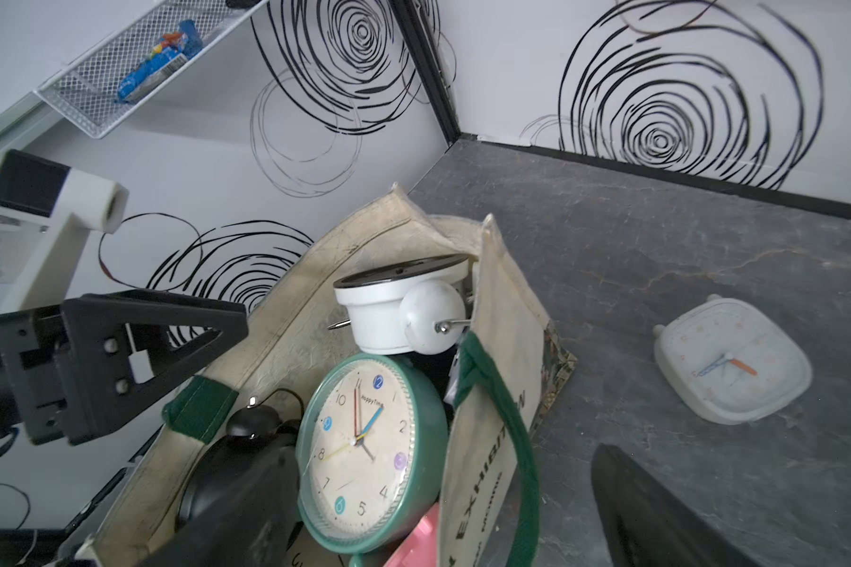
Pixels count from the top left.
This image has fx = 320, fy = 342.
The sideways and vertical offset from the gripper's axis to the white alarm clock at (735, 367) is 25 cm to the right and 10 cm down.
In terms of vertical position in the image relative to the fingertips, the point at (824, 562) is further down.
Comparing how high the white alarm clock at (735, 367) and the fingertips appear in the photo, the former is higher.
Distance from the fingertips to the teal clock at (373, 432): 16 cm.
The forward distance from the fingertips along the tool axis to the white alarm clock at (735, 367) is 15 cm.
